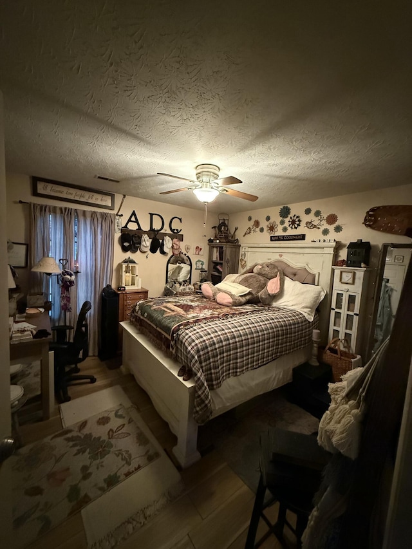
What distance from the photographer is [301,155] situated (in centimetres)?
176

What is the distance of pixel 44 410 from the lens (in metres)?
1.95

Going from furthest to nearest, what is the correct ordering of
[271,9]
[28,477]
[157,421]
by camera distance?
[157,421] > [28,477] > [271,9]

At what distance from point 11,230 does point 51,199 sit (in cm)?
62

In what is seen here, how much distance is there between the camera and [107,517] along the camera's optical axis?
50.6 inches

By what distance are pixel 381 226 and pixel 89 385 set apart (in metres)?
4.06

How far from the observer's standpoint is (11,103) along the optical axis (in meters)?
1.25

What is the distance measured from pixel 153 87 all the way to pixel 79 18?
37 centimetres

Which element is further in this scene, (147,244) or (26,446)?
(147,244)

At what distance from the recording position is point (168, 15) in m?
0.76

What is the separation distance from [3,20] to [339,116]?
5.46 ft

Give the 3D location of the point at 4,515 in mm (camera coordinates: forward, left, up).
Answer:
(754, 745, -894)

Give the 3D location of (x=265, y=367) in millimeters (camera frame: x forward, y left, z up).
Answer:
(2174, -636, -996)

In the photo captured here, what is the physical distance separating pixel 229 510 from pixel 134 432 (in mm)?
979

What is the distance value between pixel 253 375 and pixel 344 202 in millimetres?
2571

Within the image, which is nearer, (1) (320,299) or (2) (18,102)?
(2) (18,102)

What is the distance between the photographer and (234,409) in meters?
2.20

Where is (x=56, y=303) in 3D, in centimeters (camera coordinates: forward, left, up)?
(294, 215, -42)

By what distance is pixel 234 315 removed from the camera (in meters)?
2.38

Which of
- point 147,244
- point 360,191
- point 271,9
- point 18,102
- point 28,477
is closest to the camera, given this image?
point 271,9

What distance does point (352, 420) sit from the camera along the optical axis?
0.67 meters

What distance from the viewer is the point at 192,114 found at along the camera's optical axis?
130 centimetres

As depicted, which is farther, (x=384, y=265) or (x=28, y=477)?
(x=384, y=265)
